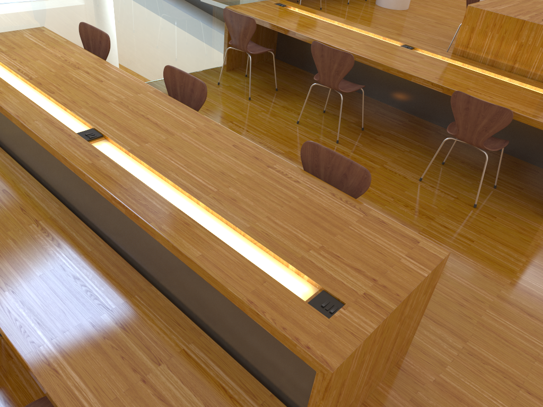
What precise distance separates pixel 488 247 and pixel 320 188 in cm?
136

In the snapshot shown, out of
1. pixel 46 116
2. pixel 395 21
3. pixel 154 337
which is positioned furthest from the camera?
pixel 395 21

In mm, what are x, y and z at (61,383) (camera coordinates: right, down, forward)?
(-684, 587, 1530)

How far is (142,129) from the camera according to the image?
2.31 metres

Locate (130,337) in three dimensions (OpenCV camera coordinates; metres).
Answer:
(-0.51, 0.49, 1.70)

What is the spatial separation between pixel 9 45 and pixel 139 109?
125 centimetres

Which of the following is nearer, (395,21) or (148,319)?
(148,319)

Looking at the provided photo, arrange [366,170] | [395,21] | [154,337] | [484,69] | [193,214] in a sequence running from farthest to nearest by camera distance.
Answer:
[395,21] → [484,69] → [366,170] → [193,214] → [154,337]

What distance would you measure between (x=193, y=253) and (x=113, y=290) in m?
0.46

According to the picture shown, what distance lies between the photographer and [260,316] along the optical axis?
145cm

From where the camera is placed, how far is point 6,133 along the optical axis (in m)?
2.52

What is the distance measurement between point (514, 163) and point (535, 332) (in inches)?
71.0

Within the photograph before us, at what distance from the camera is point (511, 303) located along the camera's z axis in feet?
8.03

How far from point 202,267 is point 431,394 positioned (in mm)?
1144

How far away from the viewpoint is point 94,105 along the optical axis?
2.47 metres

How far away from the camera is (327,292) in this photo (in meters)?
1.56

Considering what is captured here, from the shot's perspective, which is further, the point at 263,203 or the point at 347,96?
the point at 347,96

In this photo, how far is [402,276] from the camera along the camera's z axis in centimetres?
165

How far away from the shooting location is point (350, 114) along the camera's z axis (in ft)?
13.6

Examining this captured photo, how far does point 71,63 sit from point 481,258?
8.92 feet

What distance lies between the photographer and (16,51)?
116 inches

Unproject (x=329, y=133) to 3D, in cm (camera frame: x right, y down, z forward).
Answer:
(47, -57, 381)

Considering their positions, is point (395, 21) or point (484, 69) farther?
point (395, 21)
